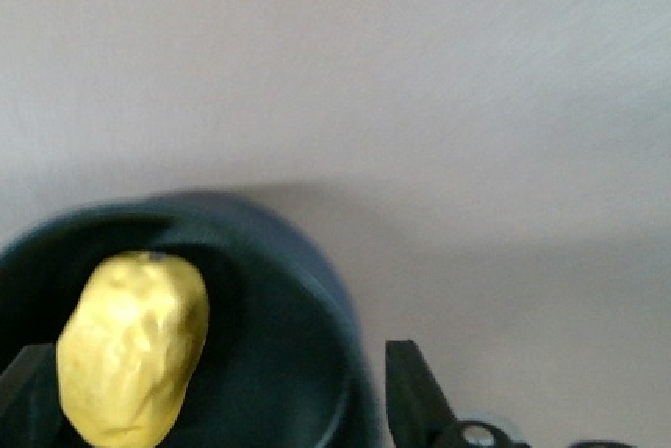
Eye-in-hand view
side-to-side offset of the yellow potato from fingertips
Tell me briefly.
4 centimetres to the left, approximately.
How far forward along the gripper's axis does the yellow potato sit relative to the gripper's fingertips? Answer in a sentence.
I'd say 6 centimetres.
